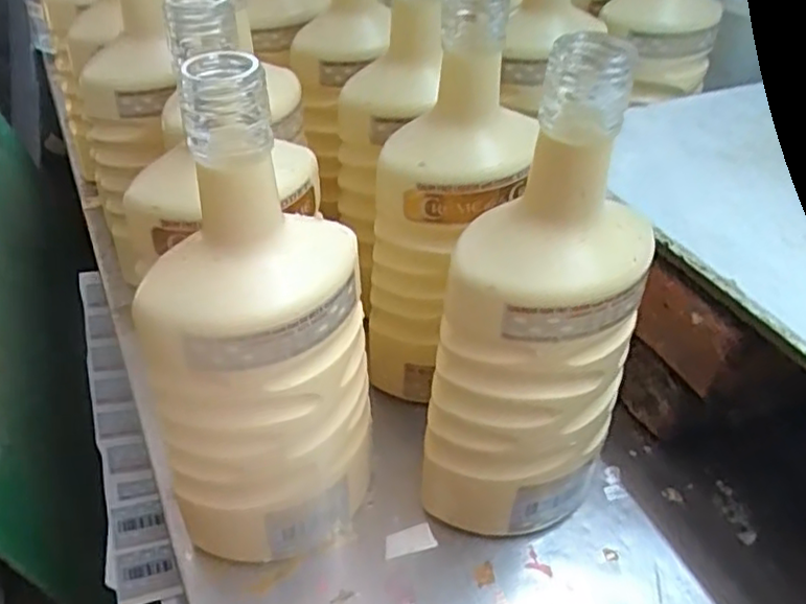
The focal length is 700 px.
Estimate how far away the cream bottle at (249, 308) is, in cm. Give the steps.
Endpoints: (223, 53), (268, 562)
Physical size ~ 22.5 cm
Size in pixels = sqrt((268 - 223)**2 + (562 - 53)**2) = 511 px
Depth = focal length * physical size / size in pixels = 700 * 22.5 / 511 = 30.8 cm
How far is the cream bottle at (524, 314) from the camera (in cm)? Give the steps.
Endpoints: (607, 33), (479, 535)
Physical size ~ 23.5 cm
Size in pixels = sqrt((607 - 479)**2 + (535 - 33)**2) = 518 px
Depth = focal length * physical size / size in pixels = 700 * 23.5 / 518 = 31.8 cm
